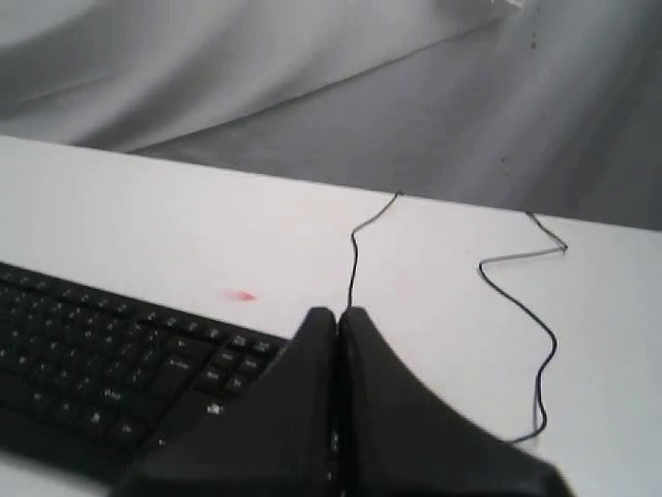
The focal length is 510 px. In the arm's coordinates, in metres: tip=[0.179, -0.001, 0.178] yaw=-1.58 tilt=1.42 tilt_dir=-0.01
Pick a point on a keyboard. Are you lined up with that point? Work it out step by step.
Keyboard: pixel (93, 363)
Spot straight below the gripper: below the image
Offset right in the image ≈ -0.164 m
Offset up in the image ≈ 0.185 m
Image right, in the arm's axes = (cos(yaw), sin(yaw)) = (cos(-1.58), sin(-1.58)) = (-0.009, -1.000)
Image up, in the arm's axes = (-sin(yaw), cos(yaw)) = (1.000, -0.009)
Move = offset right × image right + offset up × image up = -0.164 × (-0.009, -1.000) + 0.185 × (1.000, -0.009) = (0.186, 0.162) m
Goal = tip + move = (0.179, -0.001) + (0.186, 0.162) = (0.365, 0.161) m
Distance to move = √(0.186² + 0.162²) = 0.247 m
Lined up (within 0.02 m)? 0.247 ≥ 0.02, so no
